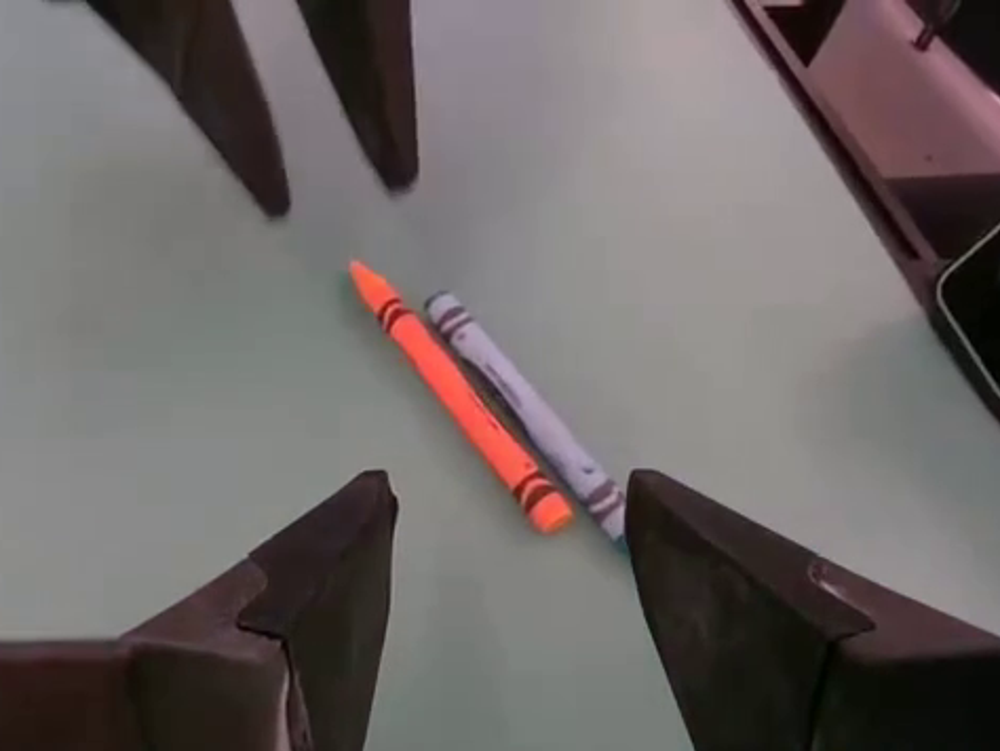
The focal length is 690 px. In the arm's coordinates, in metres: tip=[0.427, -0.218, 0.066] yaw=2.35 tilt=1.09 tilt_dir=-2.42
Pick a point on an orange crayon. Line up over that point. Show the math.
Orange crayon: pixel (536, 494)
Going straight down, the gripper lands at: (467, 653)
Error right in the picture ≈ 0.016 m
Error up in the picture ≈ 0.032 m
Picture right, in the arm's axes = (cos(yaw), sin(yaw)) = (cos(2.35), sin(2.35)) = (-0.703, 0.711)
Picture up, in the arm's axes = (-sin(yaw), cos(yaw)) = (-0.711, -0.703)
Move = error right × picture right + error up × picture up = 0.016 × (-0.703, 0.711) + 0.032 × (-0.711, -0.703) = (-0.034, -0.011) m
New position = tip + move = (0.427, -0.218) + (-0.034, -0.011) = (0.393, -0.229) m
Distance to move = √((-0.034)² + (-0.011)²) = 0.036 m
Lined up already (within 0.02 m)? 0.036 ≥ 0.02, so no
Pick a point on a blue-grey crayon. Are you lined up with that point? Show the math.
Blue-grey crayon: pixel (579, 471)
Going straight down, the gripper lands at: (467, 653)
Error right in the picture ≈ 0.025 m
Error up in the picture ≈ 0.037 m
Picture right, in the arm's axes = (cos(yaw), sin(yaw)) = (cos(2.35), sin(2.35)) = (-0.703, 0.711)
Picture up, in the arm's axes = (-sin(yaw), cos(yaw)) = (-0.711, -0.703)
Move = error right × picture right + error up × picture up = 0.025 × (-0.703, 0.711) + 0.037 × (-0.711, -0.703) = (-0.044, -0.008) m
New position = tip + move = (0.427, -0.218) + (-0.044, -0.008) = (0.383, -0.226) m
Distance to move = √((-0.044)² + (-0.008)²) = 0.045 m
Lined up (within 0.02 m)? 0.045 ≥ 0.02, so no
